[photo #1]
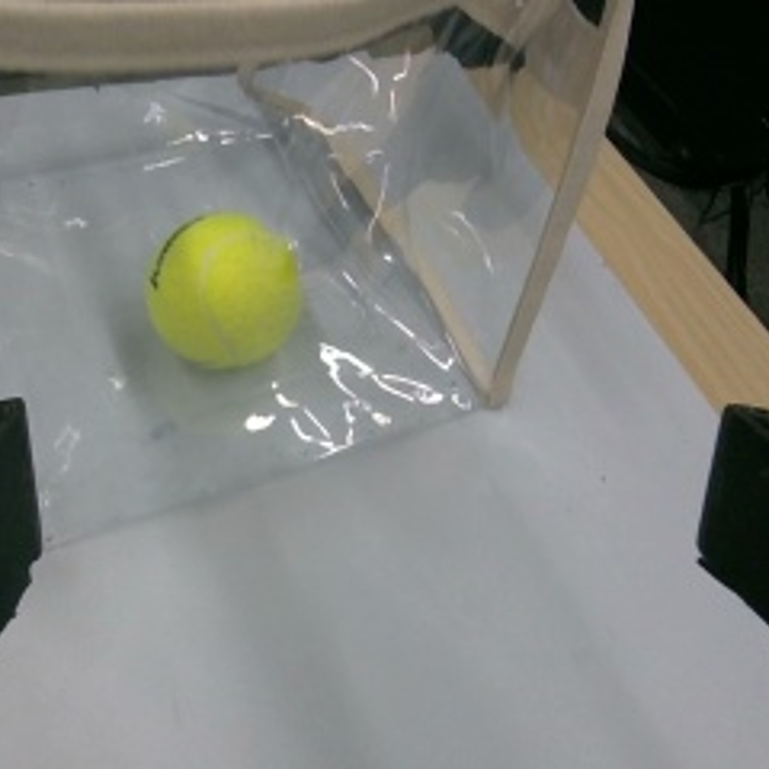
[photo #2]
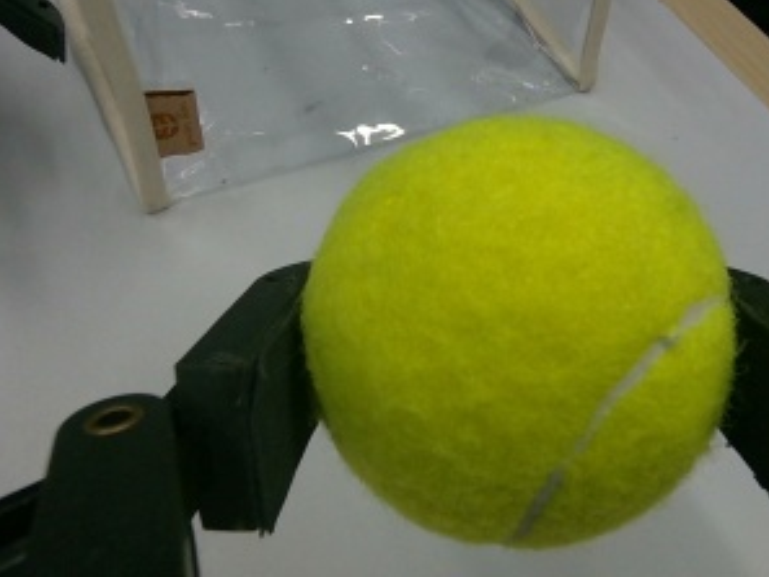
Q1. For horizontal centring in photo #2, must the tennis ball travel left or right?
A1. left

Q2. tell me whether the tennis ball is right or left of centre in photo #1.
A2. left

